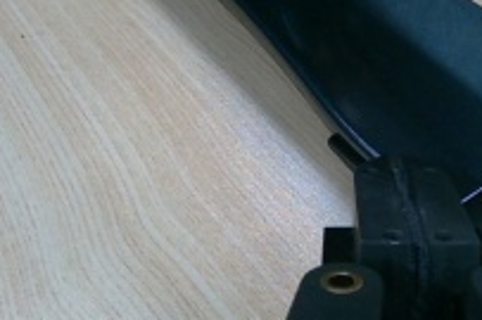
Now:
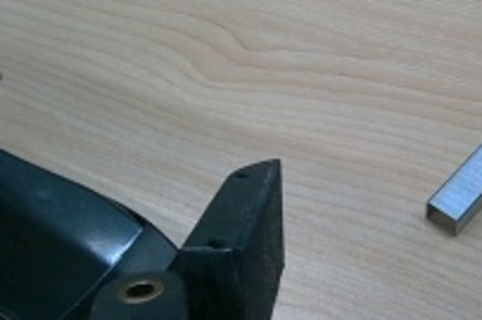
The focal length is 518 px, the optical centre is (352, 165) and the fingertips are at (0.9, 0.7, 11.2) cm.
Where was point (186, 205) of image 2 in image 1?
out of view
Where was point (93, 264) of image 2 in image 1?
out of view
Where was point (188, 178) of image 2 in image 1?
out of view
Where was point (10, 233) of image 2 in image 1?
[378, 50]
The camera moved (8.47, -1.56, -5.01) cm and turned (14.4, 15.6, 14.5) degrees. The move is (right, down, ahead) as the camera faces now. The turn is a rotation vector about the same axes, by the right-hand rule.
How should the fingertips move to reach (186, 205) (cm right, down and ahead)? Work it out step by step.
Same point in image 1: out of view, so can't triangulate
Depth by eye ≈ 19.2 cm
Right of the camera = (x - centre x) * depth / focal length = (186 - 352) * 19.2 / 518 = -6.2 cm
Down from the camera = (y - centre y) * depth / focal length = (205 - 165) * 19.2 / 518 = 1.5 cm
Offset = (right, down, depth) - fingertips = (-6.2, 1.5, 19.2) - (0.9, 0.7, 11.2) = (-7.1, 0.8, 8.0) cm
Between the fingers? no
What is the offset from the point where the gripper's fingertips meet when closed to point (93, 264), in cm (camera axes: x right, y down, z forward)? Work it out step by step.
Same point in image 1: out of view, so can't triangulate
Depth by eye ≈ 16.2 cm
Right of the camera = (x - centre x) * depth / focal length = (93 - 352) * 16.2 / 518 = -8.1 cm
Down from the camera = (y - centre y) * depth / focal length = (264 - 165) * 16.2 / 518 = 3.1 cm
Offset = (right, down, depth) - fingertips = (-8.1, 3.1, 16.2) - (0.9, 0.7, 11.2) = (-9.0, 2.4, 5.0) cm
Between the fingers? no
